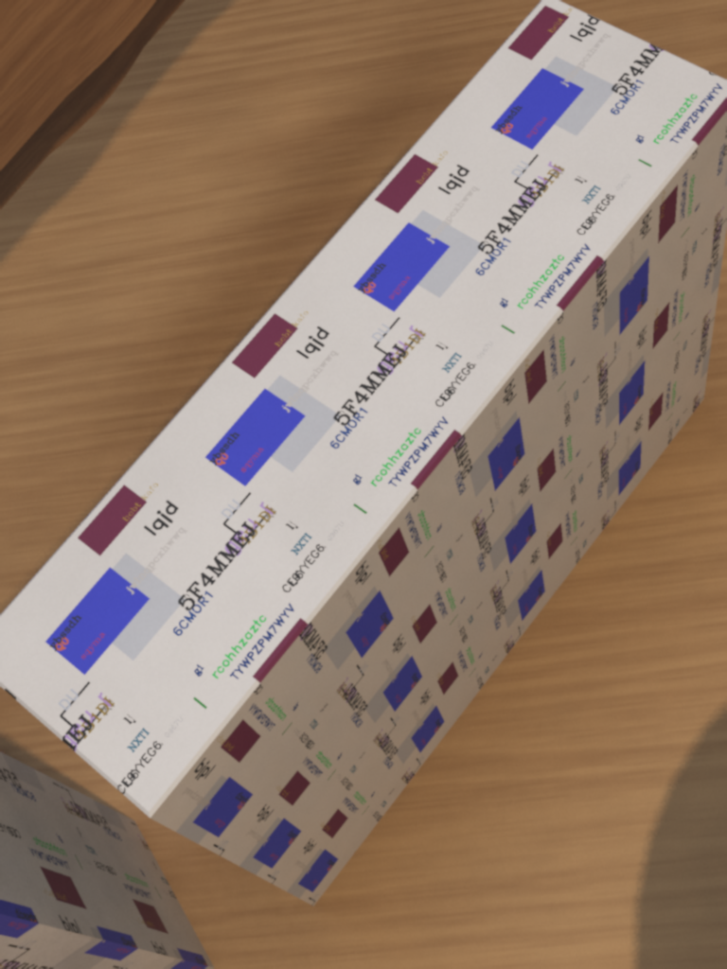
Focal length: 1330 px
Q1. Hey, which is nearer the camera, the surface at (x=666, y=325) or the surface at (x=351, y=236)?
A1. the surface at (x=351, y=236)

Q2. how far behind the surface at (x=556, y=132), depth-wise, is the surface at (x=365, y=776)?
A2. 6.3 cm

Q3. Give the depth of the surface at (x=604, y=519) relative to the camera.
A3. 44.0 cm

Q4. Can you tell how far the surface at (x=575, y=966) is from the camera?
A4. 39.4 cm

